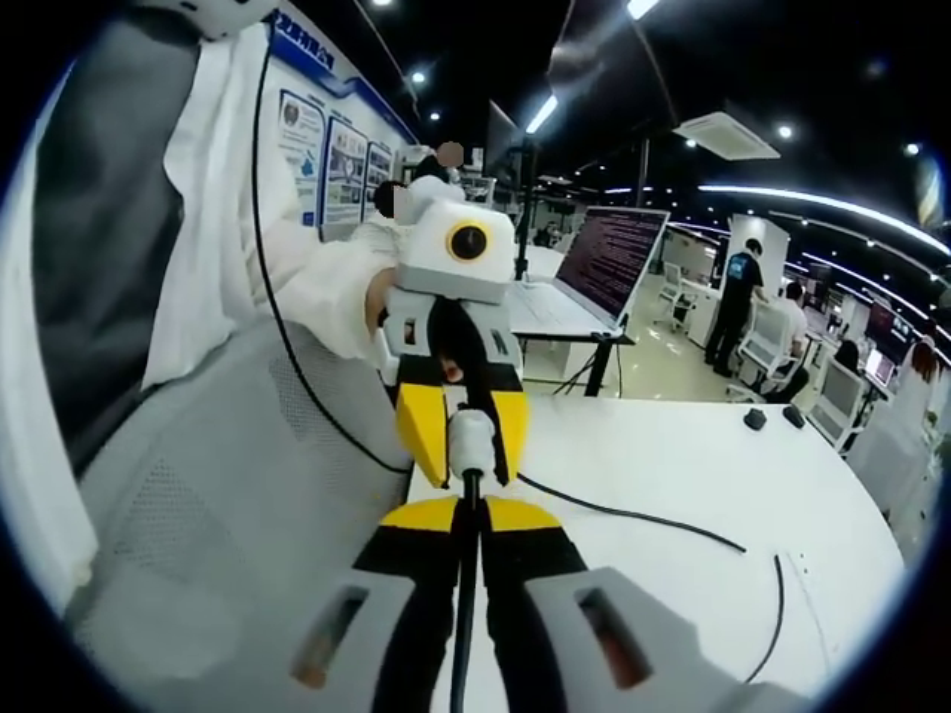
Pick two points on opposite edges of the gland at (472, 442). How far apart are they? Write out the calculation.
Real span ≈ 1.8 cm
Edges: (450, 444), (493, 442)
Apparent span = √((493 - 450)² + (444 - 442)²) = 43 px
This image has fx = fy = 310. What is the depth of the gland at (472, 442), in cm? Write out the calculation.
Distance from the camera = focal length · real span / apparent span = 310 · 1.8 / 43 = 13.0 cm
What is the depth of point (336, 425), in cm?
28.1
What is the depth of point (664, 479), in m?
0.404
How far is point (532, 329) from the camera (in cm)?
51.9
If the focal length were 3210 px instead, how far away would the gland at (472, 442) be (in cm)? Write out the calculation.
Distance from the camera = focal length · real span / apparent span = 3210 · 1.8 / 43 = 134.4 cm
